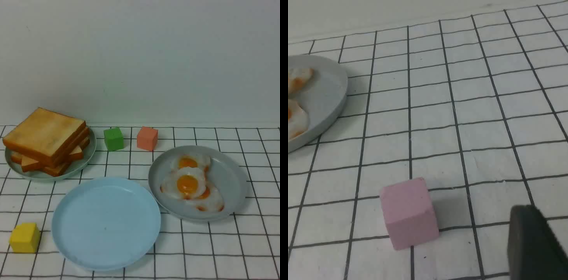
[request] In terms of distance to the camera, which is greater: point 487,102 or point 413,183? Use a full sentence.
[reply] Comparing how far point 487,102 and point 413,183 are from the camera, the farther is point 487,102.
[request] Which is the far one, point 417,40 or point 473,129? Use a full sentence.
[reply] Between point 417,40 and point 473,129, the object deeper in the scene is point 417,40.
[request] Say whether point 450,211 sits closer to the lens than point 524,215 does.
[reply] no
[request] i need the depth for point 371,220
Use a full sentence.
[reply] From the lens, point 371,220 is about 28.5 centimeters away.
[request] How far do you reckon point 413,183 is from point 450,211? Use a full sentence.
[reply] Taking depth into account, point 413,183 and point 450,211 are 4.3 centimeters apart.
